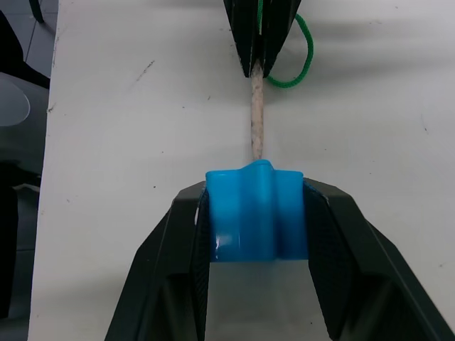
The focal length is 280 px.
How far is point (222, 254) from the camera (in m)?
0.082
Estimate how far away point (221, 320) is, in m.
0.091
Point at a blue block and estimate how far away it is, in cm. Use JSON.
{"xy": [257, 211], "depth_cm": 8.2}
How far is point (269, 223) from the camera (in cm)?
8.1
